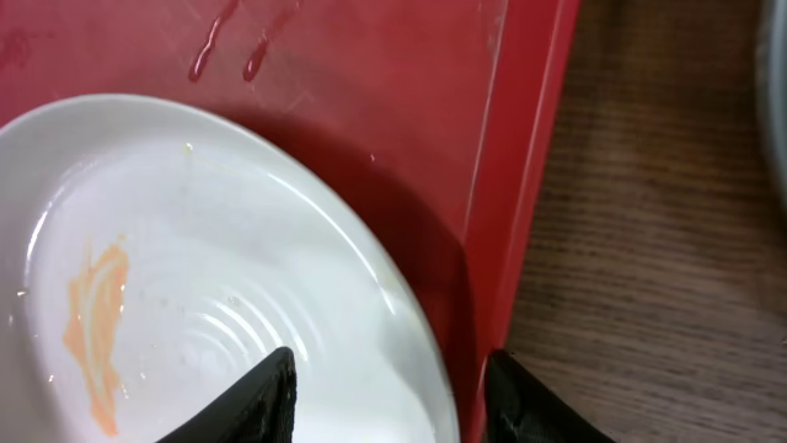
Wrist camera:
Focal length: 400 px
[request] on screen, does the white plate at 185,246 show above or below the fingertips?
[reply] The white plate at 185,246 appears above the fingertips in the image.
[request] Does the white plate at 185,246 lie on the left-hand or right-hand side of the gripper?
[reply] Hmm, left.
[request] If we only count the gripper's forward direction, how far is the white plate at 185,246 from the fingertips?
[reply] Roughly 38 mm ahead of the tips.
